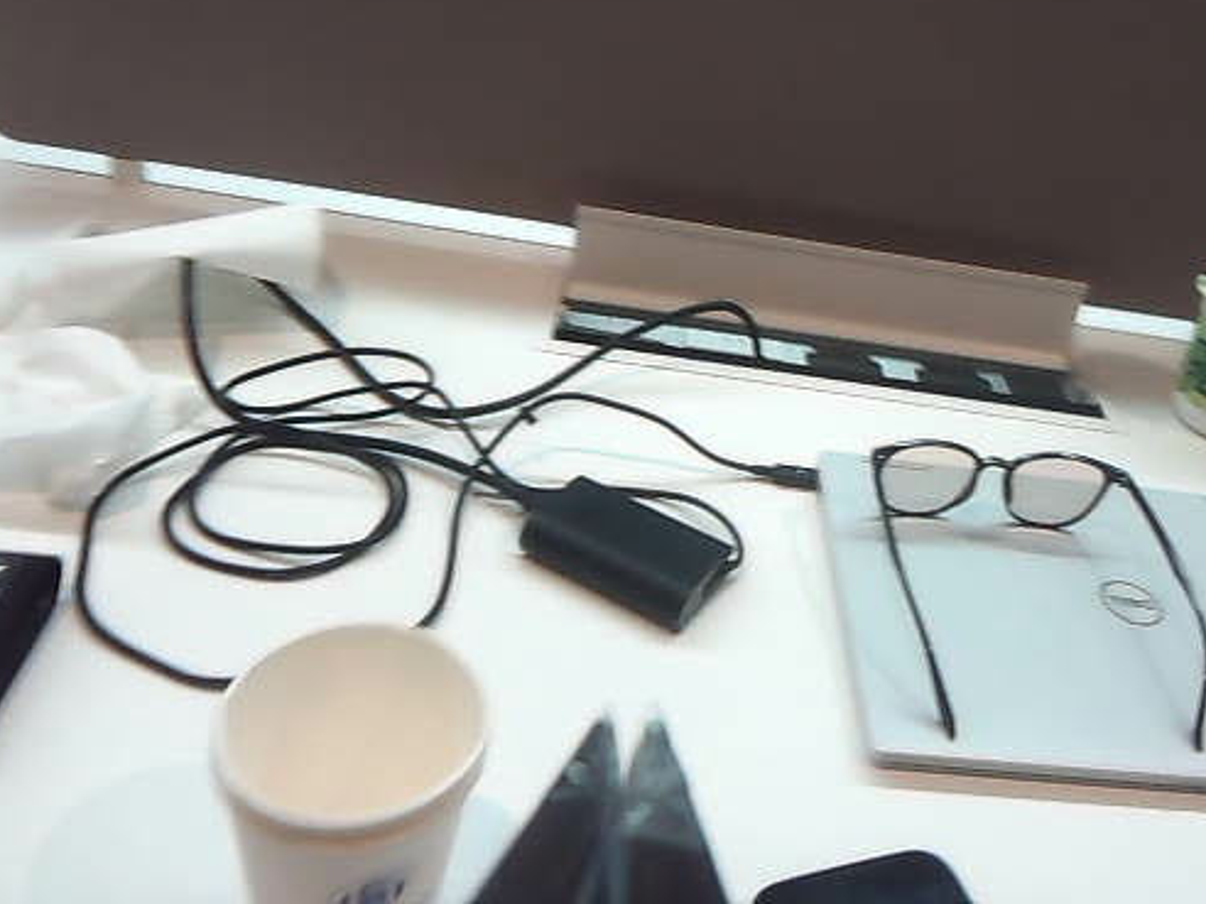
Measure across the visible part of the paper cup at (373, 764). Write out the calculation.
True span ≈ 7.1 cm
Edge pixels: (212, 764), (484, 764)
Apparent span = 484 - 212 = 272 px
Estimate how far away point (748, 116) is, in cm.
76.8
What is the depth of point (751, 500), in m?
0.60
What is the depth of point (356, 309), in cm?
70.3
